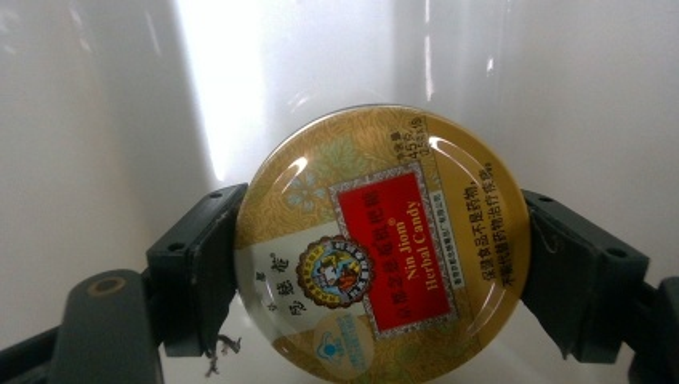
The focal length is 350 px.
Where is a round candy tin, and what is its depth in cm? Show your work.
Location: (383, 231)
Endpoints: (236, 243), (529, 243)
Apparent size = 529 - 236 = 293 px
Physical size ~ 6.9 cm
Distance from the camera = focal length * physical size / apparent size = 350 * 6.9 / 293 = 8.2 cm
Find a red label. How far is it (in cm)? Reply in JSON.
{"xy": [383, 205], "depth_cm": 7.8}
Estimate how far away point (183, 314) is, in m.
0.070
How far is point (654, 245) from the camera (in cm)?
17.7
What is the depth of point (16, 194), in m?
0.139
